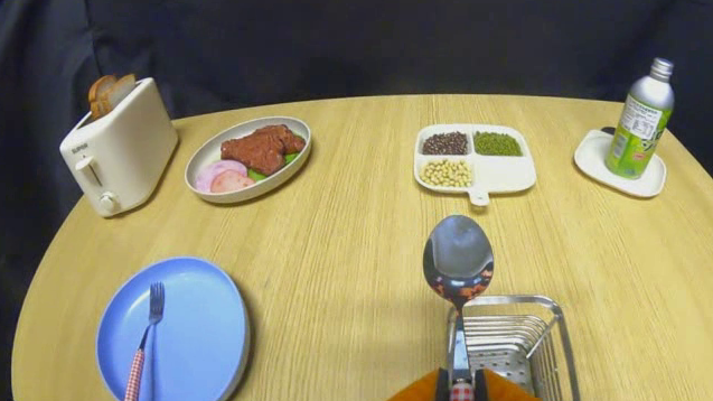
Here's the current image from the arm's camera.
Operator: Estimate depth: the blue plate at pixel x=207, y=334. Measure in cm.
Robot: 32.2cm
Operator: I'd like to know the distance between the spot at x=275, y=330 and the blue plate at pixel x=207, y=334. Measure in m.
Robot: 0.075m
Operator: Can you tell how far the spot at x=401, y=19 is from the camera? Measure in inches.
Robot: 24.9in
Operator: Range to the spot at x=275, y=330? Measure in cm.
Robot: 32.3cm
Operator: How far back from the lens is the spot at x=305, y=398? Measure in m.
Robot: 0.263m
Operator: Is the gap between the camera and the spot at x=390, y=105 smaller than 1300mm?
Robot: yes
